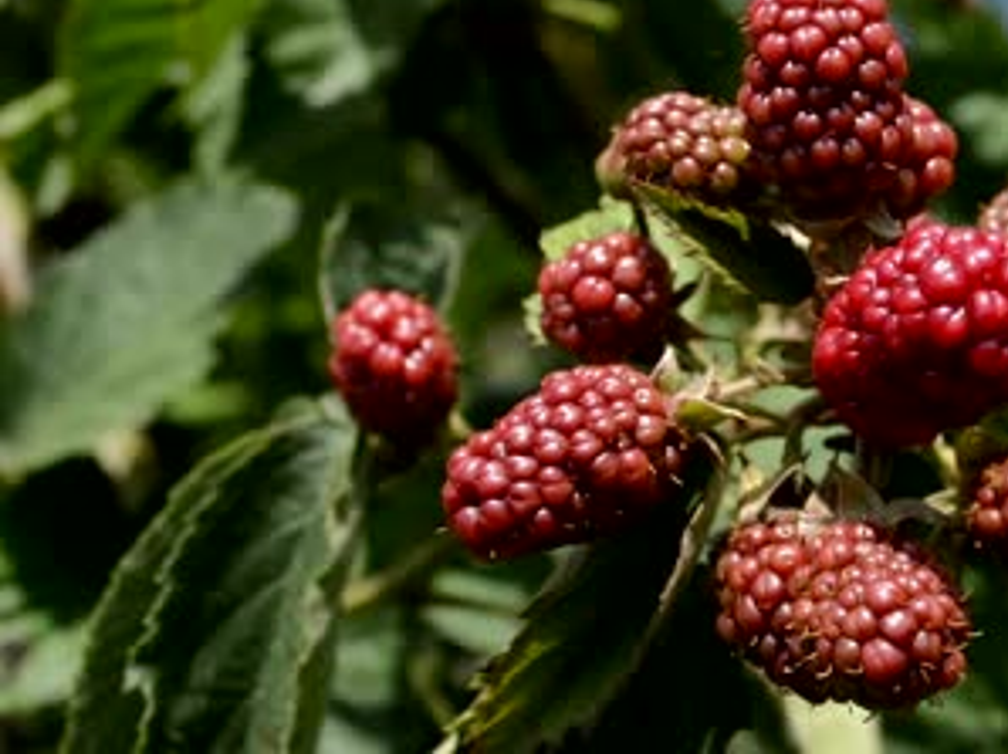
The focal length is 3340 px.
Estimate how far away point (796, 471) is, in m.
0.289
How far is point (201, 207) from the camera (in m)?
0.388
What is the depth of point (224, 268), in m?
0.386
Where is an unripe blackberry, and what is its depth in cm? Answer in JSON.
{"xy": [840, 613], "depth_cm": 27.4}
